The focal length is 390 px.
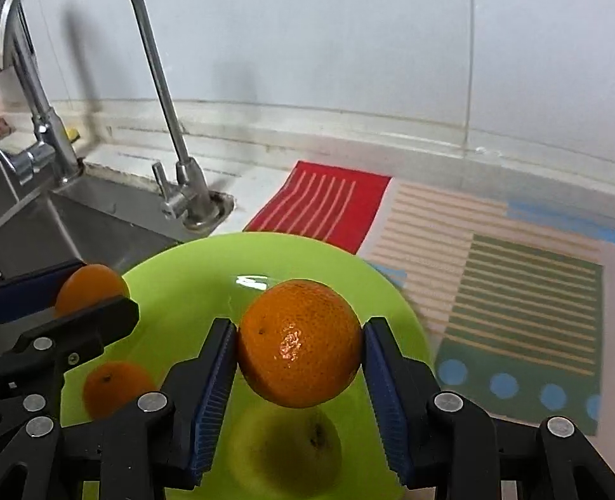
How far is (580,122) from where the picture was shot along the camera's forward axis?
0.23 metres

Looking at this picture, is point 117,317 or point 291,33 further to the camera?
point 291,33

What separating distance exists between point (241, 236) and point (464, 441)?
0.23 m

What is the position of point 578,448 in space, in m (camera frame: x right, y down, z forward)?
(0.053, 0.040, 0.056)

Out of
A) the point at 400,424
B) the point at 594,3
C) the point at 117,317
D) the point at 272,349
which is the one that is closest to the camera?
the point at 400,424

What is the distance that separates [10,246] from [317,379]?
0.47 m

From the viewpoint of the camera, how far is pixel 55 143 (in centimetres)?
43.3

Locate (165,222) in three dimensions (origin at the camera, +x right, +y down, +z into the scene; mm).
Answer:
(-140, -26, 370)

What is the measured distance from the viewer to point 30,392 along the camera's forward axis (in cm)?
9.4

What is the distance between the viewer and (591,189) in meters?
0.24

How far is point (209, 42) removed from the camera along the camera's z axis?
33.9 centimetres

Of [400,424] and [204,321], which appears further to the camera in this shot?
[204,321]

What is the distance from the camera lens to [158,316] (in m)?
0.24

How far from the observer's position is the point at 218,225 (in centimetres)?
33.2

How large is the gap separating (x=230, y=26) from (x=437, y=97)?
0.20m

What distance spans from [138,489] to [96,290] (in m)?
0.12

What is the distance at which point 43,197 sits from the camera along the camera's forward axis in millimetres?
456

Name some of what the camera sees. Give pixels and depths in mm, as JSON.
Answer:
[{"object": "patterned mat", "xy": [535, 294], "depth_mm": 229}, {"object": "green apple", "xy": [287, 450], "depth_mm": 139}, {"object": "plate", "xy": [192, 269], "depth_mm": 264}]
